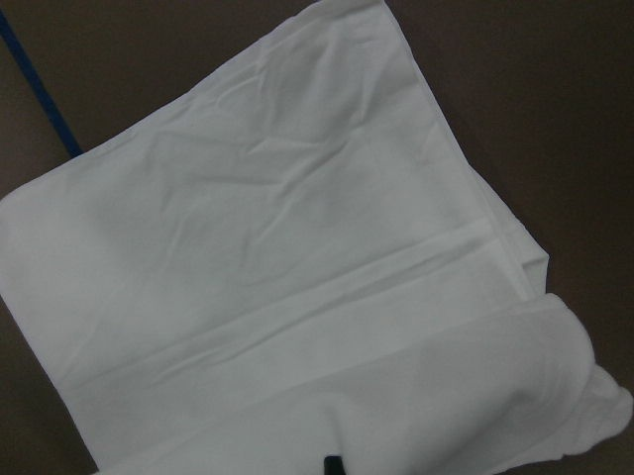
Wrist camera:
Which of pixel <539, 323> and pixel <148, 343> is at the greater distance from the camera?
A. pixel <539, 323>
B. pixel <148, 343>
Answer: B
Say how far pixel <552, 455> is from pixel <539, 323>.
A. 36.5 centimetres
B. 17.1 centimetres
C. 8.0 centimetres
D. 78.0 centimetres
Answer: C
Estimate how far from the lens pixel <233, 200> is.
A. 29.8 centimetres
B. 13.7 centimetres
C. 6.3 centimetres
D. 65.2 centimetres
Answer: A
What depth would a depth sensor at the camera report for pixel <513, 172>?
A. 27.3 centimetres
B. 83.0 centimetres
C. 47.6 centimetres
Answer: A
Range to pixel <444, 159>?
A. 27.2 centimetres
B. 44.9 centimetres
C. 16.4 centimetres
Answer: A
